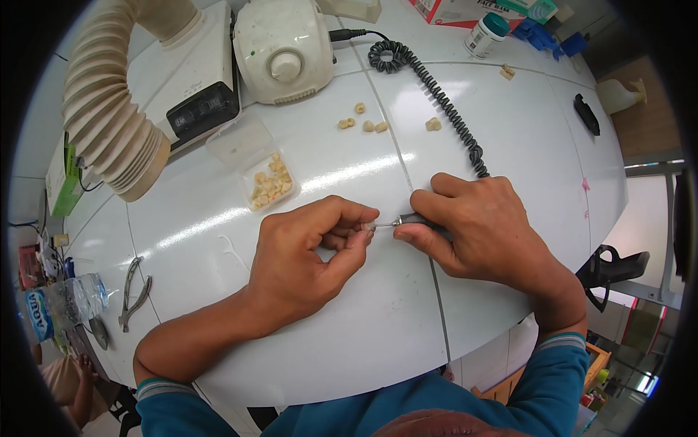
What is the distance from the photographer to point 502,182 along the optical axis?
0.583 feet

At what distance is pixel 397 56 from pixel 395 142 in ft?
0.377

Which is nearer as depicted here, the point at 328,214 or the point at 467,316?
the point at 328,214

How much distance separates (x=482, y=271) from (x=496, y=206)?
59 millimetres

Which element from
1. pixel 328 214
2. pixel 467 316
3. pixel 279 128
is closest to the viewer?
pixel 328 214

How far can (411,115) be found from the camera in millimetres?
231

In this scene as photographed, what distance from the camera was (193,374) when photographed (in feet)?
0.639

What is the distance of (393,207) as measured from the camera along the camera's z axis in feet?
0.769

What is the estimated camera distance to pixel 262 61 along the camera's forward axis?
0.159 metres

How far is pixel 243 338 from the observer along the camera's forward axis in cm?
17.5

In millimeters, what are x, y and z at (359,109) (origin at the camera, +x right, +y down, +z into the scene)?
(11, -129, 224)

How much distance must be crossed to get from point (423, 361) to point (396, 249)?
0.165m

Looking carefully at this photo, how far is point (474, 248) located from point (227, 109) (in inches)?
10.33

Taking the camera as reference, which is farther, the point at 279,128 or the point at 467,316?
the point at 467,316

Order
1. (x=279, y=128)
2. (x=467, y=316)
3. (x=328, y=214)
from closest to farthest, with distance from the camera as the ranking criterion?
1. (x=328, y=214)
2. (x=279, y=128)
3. (x=467, y=316)

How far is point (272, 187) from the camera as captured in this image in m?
0.221

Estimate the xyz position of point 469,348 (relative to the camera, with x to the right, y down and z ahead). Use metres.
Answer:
(0.175, 0.177, 0.254)

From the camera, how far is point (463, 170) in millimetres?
235

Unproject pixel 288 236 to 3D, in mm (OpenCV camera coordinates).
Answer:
(-43, 7, 153)

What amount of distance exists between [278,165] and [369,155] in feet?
0.317

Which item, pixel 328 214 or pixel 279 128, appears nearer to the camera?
pixel 328 214

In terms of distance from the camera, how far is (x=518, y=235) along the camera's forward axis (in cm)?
15.8

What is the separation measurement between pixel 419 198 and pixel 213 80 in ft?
0.771
